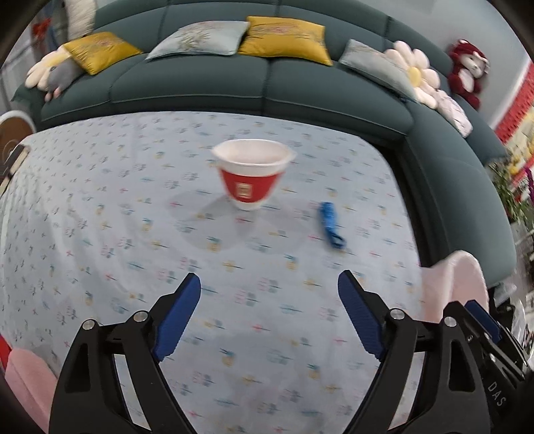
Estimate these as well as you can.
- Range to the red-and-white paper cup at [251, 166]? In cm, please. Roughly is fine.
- 20 cm
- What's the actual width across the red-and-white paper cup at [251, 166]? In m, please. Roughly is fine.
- 0.08 m
